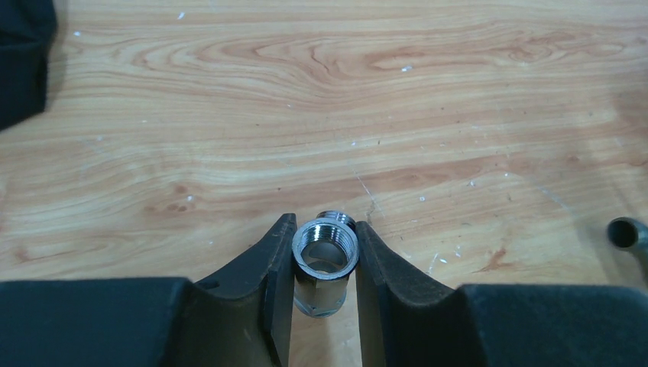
Camera-to-spot at pixel column 426, row 201 range, in cm?
=> 21.1 cm.
Any idea how far the spot at pixel column 99, row 164 is from the short shiny threaded metal fitting at pixel column 325, row 248, in cm?
=> 14.1 cm.
Depth difference? the spot at pixel column 198, row 239 vs. the short shiny threaded metal fitting at pixel column 325, row 248. Use cm.
=> 4.4 cm.
